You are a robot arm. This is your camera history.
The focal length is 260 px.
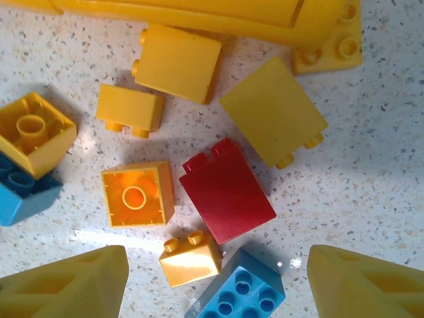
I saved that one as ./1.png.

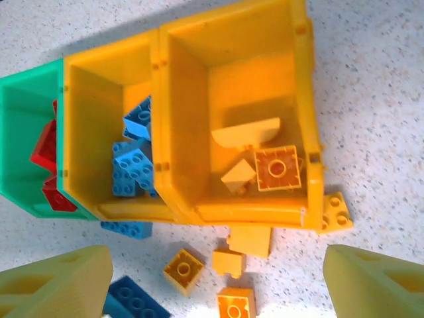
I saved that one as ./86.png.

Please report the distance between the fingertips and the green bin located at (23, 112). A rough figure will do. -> about 36cm
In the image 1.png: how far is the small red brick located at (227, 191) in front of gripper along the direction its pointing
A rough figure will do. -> about 3cm
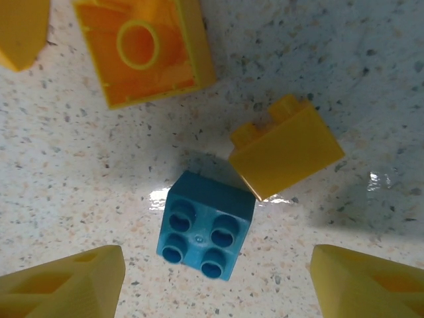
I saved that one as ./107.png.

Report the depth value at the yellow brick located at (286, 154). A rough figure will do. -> about 8cm
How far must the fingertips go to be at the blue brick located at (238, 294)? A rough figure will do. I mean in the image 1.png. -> about 6cm
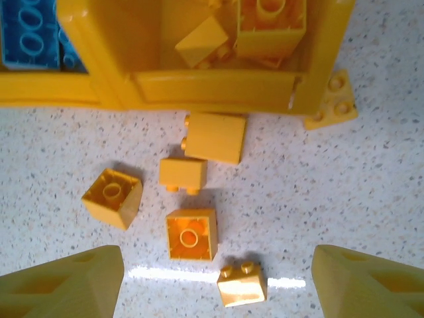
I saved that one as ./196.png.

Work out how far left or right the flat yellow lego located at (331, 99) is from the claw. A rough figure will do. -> 7cm to the right
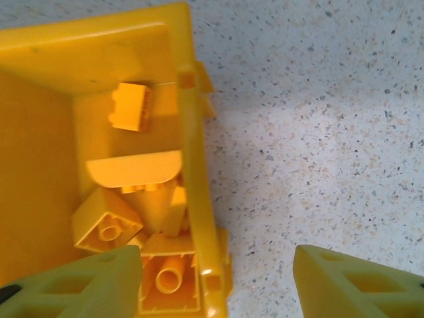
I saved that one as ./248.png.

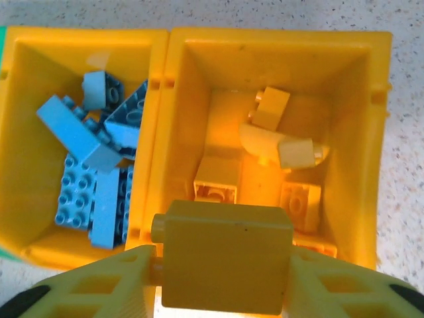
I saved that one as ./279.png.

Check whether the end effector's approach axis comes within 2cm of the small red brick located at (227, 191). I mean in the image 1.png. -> yes
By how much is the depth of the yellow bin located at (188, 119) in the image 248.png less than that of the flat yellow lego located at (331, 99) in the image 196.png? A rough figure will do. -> 5cm
